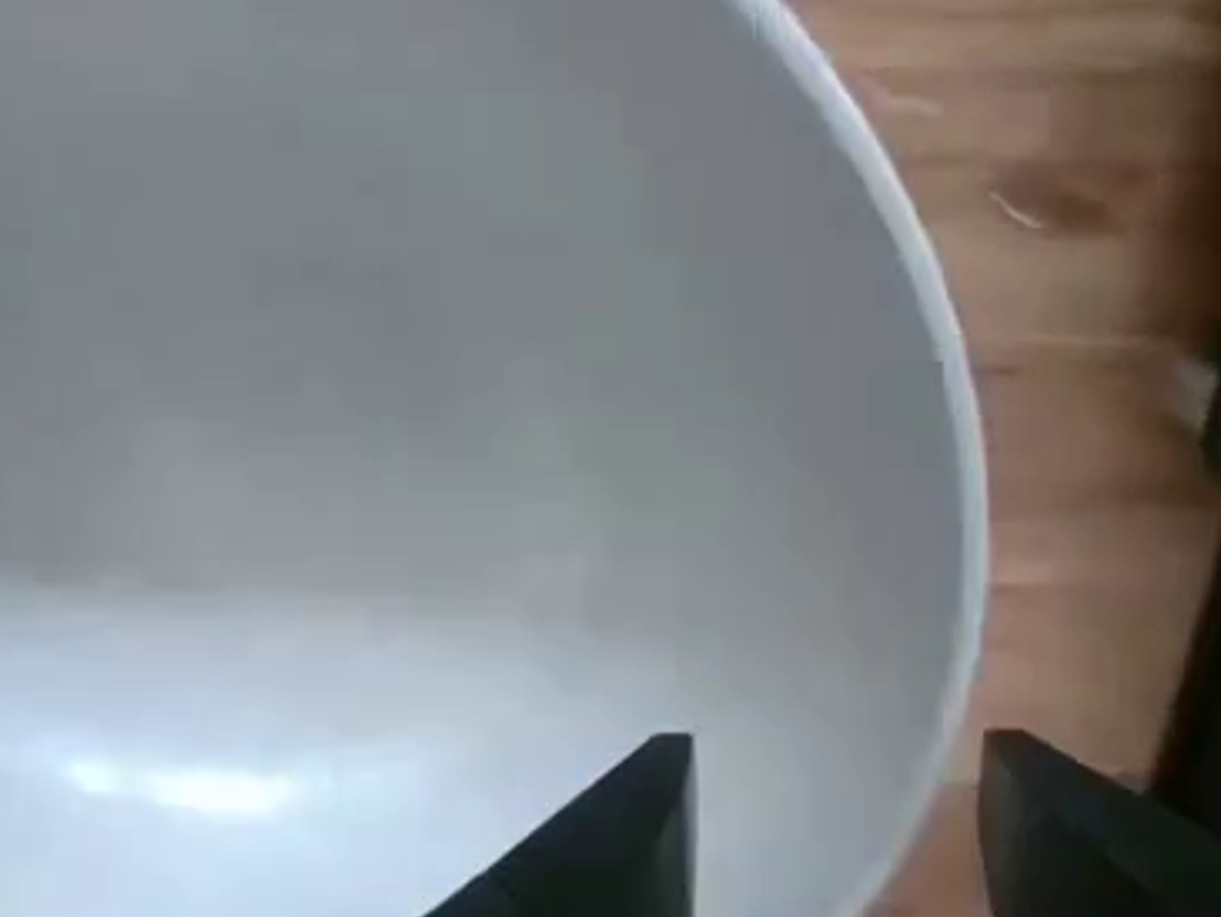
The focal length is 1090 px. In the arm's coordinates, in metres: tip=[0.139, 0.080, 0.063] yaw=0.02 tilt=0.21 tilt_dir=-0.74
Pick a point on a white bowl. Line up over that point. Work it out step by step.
White bowl: at (316, 406)
Spot straight below the gripper: (760, 531)
Error right in the image ≈ -0.064 m
Error up in the image ≈ 0.015 m
Image right, in the arm's axes = (cos(yaw), sin(yaw)) = (cos(0.02), sin(0.02)) = (1.000, 0.020)
Image up, in the arm's axes = (-sin(yaw), cos(yaw)) = (-0.020, 1.000)
Move = error right * image right + error up * image up = -0.064 * (1.000, 0.020) + 0.015 * (-0.020, 1.000) = (-0.064, 0.014) m
Target = tip + move = (0.139, 0.080) + (-0.064, 0.014) = (0.075, 0.094) m
Length of the move = sqrt((-0.064)^2 + 0.014^2) = 0.066 m
Lined up before the move (within 0.02 m)? 0.066 >= 0.02, so no
